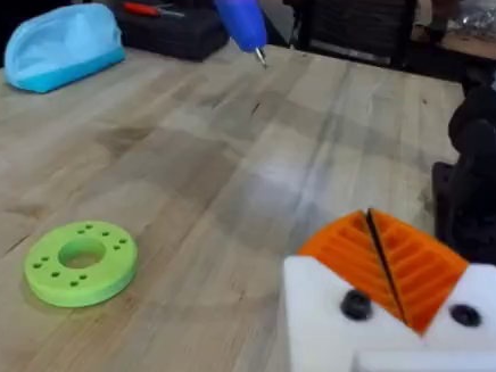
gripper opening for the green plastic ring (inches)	3.4
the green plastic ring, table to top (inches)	0.8
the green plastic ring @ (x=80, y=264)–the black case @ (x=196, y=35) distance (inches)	21.4
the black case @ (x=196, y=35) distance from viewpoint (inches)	30.0
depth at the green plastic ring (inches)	14.2
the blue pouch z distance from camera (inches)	25.0
